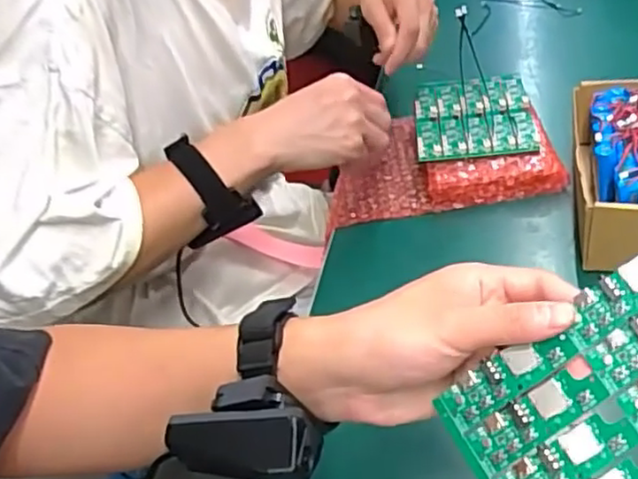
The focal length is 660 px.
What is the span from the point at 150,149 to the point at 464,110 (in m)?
0.305

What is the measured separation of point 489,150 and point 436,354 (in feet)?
1.192

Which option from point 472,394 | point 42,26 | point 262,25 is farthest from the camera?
point 262,25

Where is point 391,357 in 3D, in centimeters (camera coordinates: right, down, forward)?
(3.6, 5.7, 31.6)

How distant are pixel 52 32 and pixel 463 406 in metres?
0.368

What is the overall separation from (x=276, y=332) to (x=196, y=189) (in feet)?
0.778

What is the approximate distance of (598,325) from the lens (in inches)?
11.75

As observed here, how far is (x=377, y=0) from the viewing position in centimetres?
66.8

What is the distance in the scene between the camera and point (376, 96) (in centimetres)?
60.4

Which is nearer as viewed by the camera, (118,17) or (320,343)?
(320,343)

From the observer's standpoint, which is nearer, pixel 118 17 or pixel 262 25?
pixel 118 17

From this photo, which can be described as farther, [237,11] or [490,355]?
[237,11]

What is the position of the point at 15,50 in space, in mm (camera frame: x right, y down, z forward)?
(-192, -123, 490)

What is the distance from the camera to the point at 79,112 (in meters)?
0.500

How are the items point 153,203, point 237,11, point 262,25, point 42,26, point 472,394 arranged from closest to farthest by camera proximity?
1. point 472,394
2. point 42,26
3. point 153,203
4. point 237,11
5. point 262,25

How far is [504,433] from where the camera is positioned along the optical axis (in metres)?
0.306

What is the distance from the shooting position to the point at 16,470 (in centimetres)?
42.0

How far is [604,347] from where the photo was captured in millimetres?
294

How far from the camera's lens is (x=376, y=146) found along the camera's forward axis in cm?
61.2

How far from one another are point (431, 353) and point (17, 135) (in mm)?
342

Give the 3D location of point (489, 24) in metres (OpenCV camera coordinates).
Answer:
(0.248, -0.308, 0.936)

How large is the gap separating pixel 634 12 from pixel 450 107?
0.431 m

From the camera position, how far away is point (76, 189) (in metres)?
0.530
